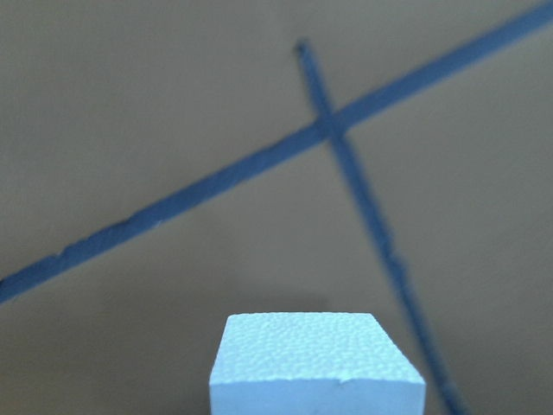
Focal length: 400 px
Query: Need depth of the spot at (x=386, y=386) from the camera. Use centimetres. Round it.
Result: 12cm.
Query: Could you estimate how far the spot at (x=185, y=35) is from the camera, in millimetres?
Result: 176mm.
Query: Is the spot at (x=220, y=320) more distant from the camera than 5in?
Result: Yes.
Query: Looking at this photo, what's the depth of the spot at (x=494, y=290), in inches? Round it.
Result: 7in.
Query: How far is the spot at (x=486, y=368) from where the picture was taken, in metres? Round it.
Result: 0.19m.
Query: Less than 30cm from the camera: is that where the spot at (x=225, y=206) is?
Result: Yes.
